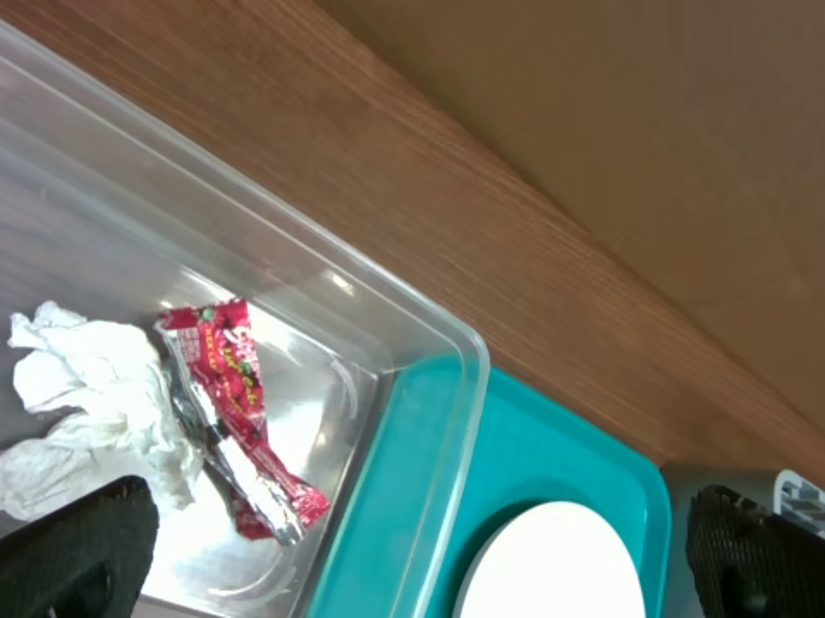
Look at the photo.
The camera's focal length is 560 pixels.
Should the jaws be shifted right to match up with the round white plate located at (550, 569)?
Yes.
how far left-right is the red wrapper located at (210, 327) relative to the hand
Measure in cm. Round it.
left 11
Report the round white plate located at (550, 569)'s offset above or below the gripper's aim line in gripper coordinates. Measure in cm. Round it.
down 28
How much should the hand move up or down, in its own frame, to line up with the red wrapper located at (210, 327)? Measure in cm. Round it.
down 7
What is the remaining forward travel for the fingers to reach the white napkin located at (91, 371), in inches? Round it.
6
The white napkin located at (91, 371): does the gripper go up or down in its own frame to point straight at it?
down
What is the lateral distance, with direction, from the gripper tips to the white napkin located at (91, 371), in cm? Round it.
left 16
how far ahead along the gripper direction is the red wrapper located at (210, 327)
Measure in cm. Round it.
19
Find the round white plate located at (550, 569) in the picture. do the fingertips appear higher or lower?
Higher.
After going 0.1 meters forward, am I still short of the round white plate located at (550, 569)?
Yes.
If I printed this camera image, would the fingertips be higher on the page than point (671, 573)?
Yes.
